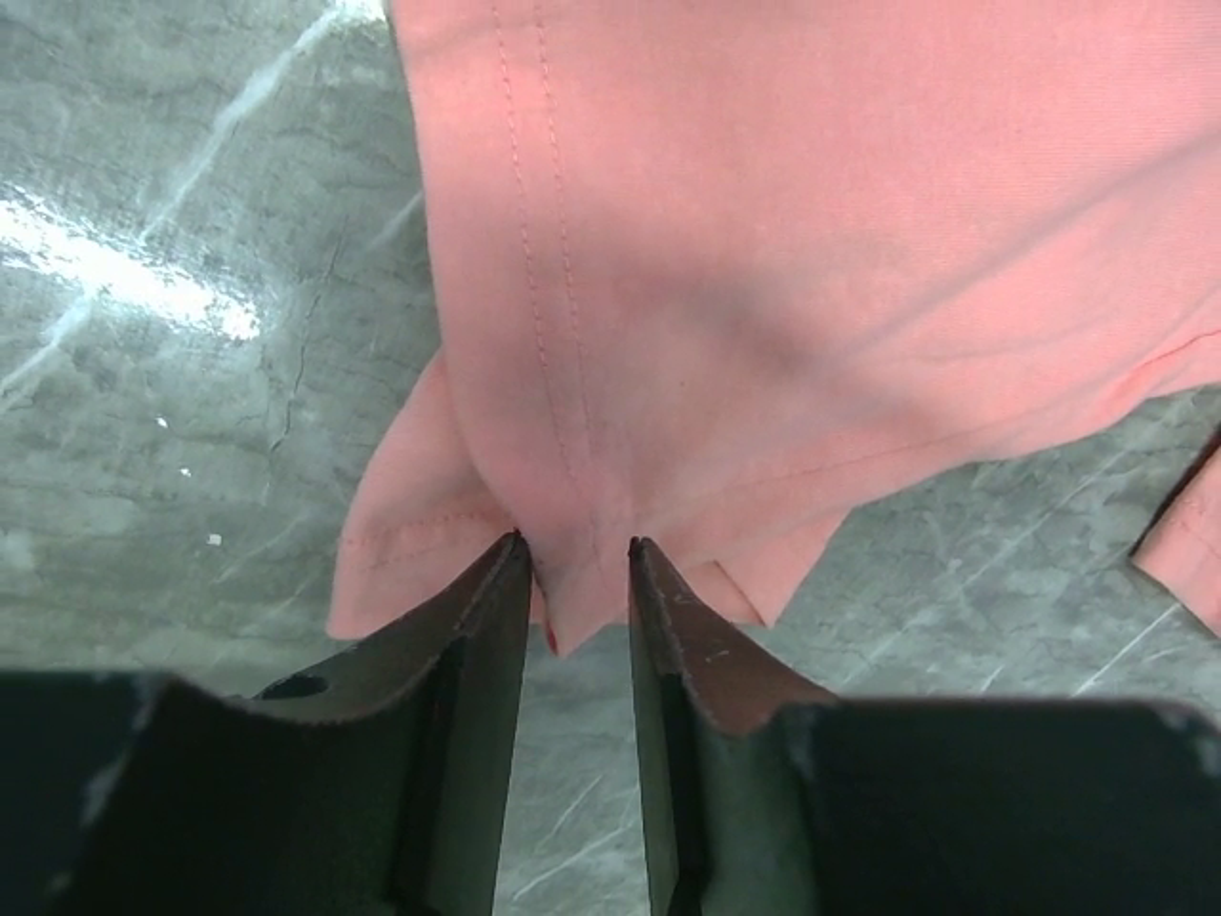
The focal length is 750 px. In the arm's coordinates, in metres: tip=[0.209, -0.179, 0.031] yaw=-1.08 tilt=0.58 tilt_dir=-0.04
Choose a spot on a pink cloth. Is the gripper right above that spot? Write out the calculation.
Pink cloth: pixel (777, 262)
Going straight down, the gripper lands at: (570, 537)
Error right in the image ≈ 0.039 m
Error up in the image ≈ 0.055 m
Image right, in the arm's axes = (cos(yaw), sin(yaw)) = (cos(-1.08), sin(-1.08)) = (0.471, -0.882)
Image up, in the arm's axes = (-sin(yaw), cos(yaw)) = (0.882, 0.471)
Move = error right × image right + error up × image up = 0.039 × (0.471, -0.882) + 0.055 × (0.882, 0.471) = (0.067, -0.008) m
Target = tip + move = (0.209, -0.179) + (0.067, -0.008) = (0.276, -0.187) m
Distance to move = √(0.067² + (-0.008)²) = 0.067 m
Lined up (within 0.02 m)? 0.067 ≥ 0.02, so no
